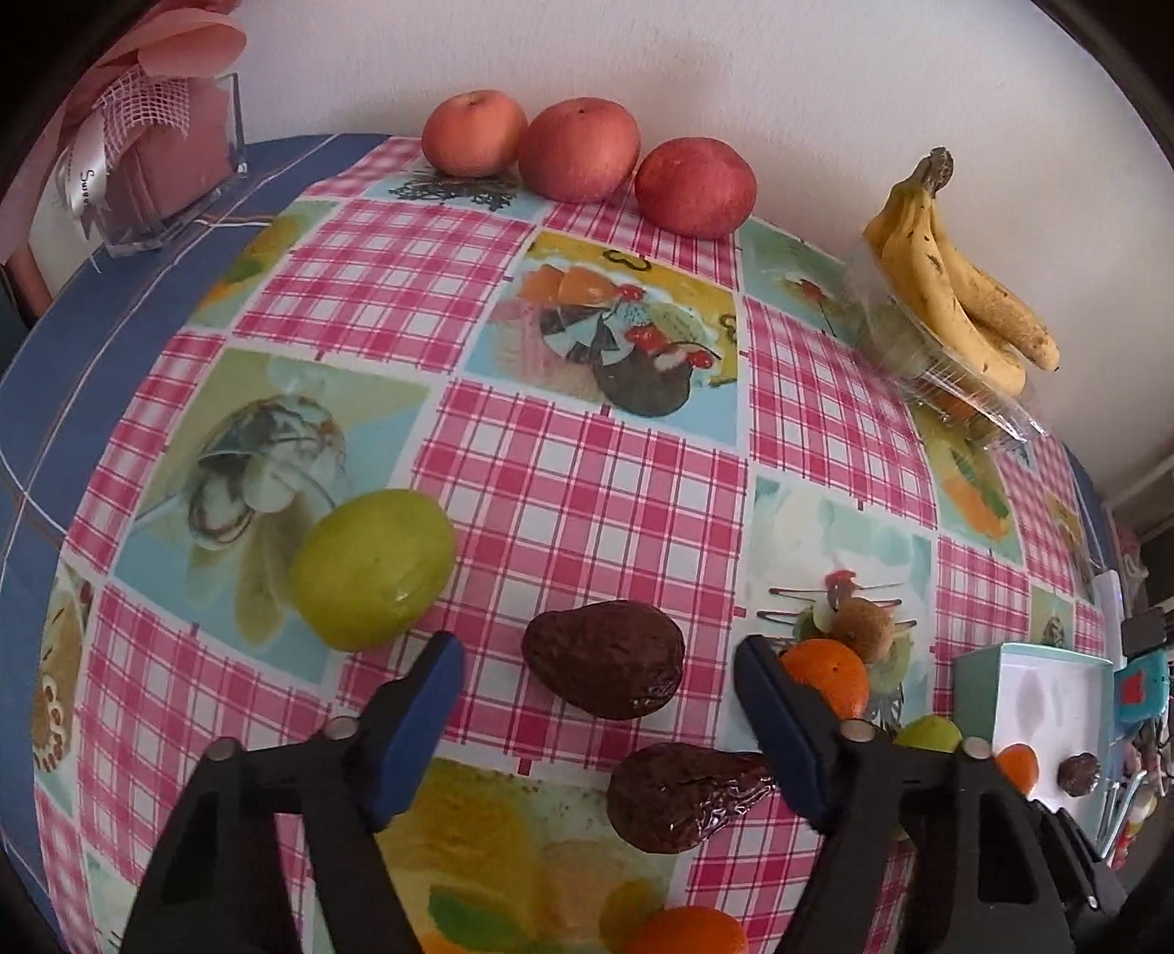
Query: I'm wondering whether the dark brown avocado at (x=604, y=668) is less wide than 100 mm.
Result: Yes.
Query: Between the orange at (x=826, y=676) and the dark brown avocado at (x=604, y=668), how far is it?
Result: ~72 mm.
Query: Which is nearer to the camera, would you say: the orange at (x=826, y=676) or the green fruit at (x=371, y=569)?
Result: The green fruit.
